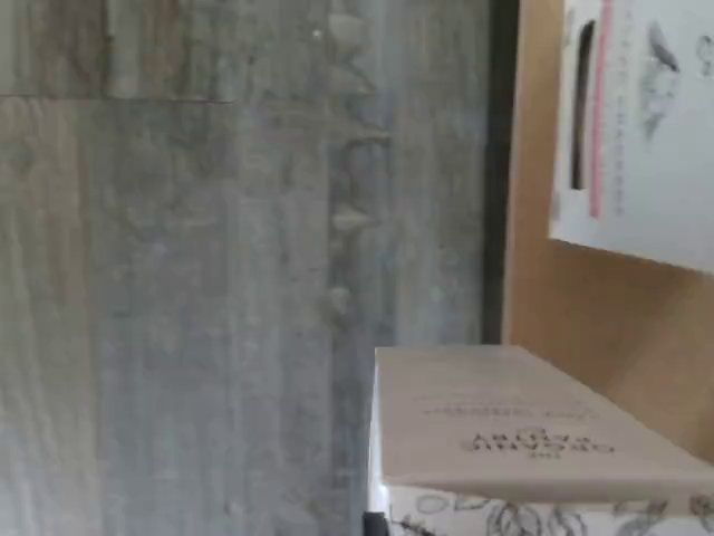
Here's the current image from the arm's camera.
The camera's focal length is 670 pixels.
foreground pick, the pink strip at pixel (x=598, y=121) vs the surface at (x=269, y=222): pink strip at pixel (x=598, y=121)
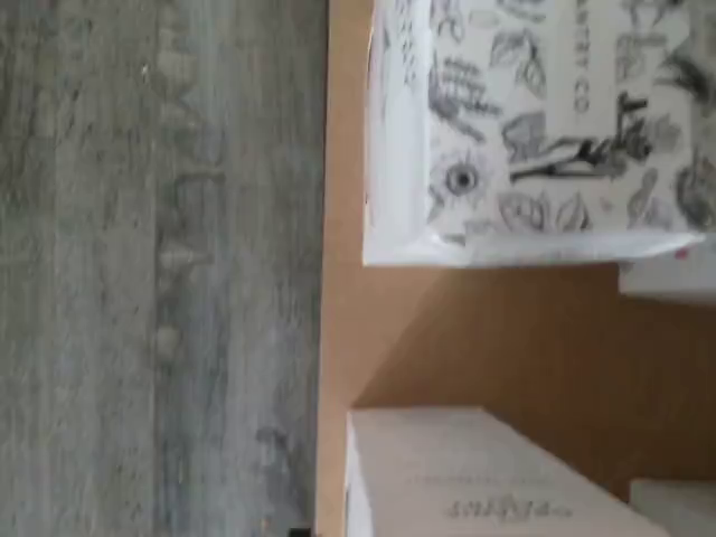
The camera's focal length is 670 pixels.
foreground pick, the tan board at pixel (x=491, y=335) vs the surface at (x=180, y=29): tan board at pixel (x=491, y=335)
